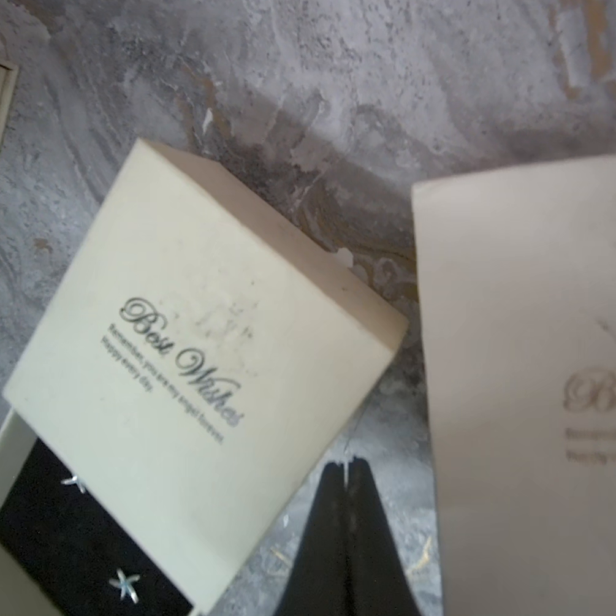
### What is the lateral distance, with direction, from the gripper tips to the jewelry box near (198, 347) in mm? Answer in a sentence.
Seen from the wrist camera, the jewelry box near (198, 347) is offset from the fingertips by 36 millimetres left.

### Forward gap along the approach axis between gripper tips and the jewelry box near (198, 347) in mm? Answer in a sentence.
The remaining forward travel before the fingers are even with the jewelry box near (198, 347) is 15 millimetres.

